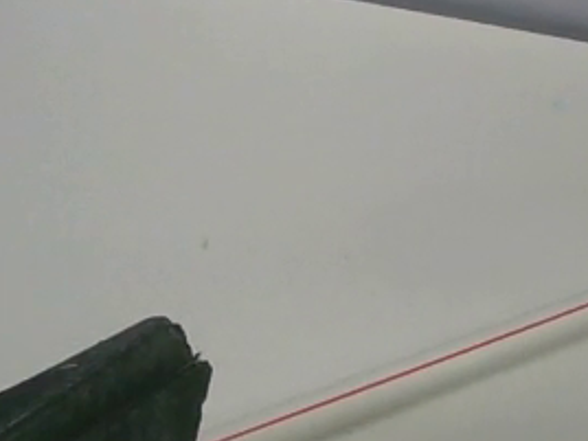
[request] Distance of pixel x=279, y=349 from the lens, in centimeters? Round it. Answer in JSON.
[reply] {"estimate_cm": 60}
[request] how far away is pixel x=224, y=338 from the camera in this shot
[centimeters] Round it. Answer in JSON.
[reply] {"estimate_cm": 60}
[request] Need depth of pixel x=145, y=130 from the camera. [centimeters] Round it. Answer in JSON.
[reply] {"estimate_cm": 69}
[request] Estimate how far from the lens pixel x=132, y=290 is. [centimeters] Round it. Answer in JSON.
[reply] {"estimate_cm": 62}
